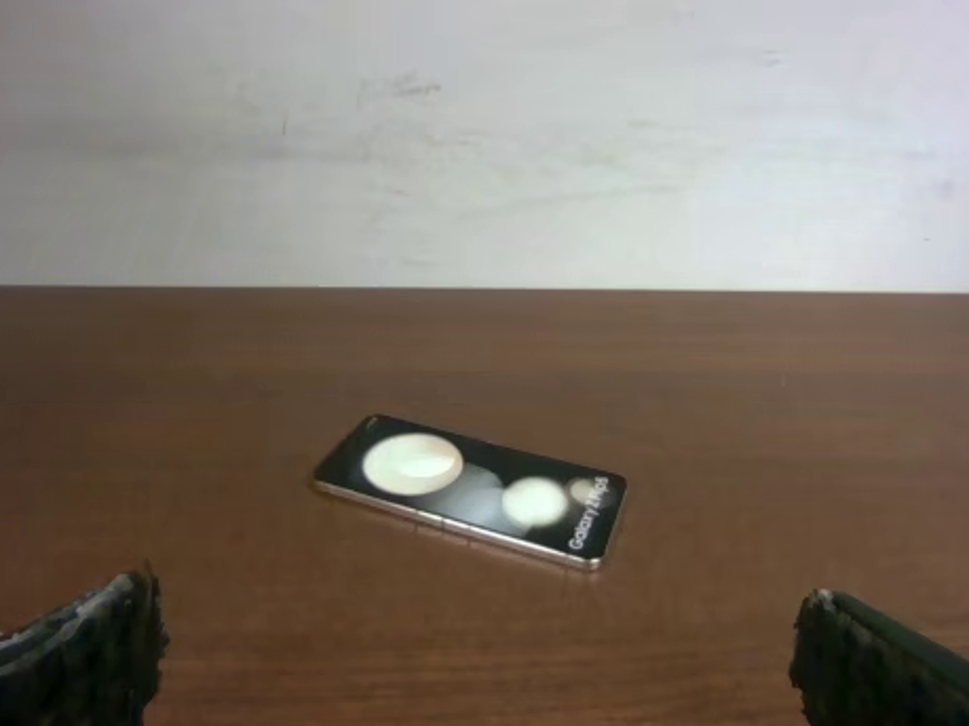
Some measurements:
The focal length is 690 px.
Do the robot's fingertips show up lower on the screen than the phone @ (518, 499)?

Yes.

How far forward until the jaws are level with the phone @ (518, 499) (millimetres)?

Estimated 234 mm.

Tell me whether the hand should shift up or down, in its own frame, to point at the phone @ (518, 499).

Go down.

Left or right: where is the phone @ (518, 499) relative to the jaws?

Right, I think.

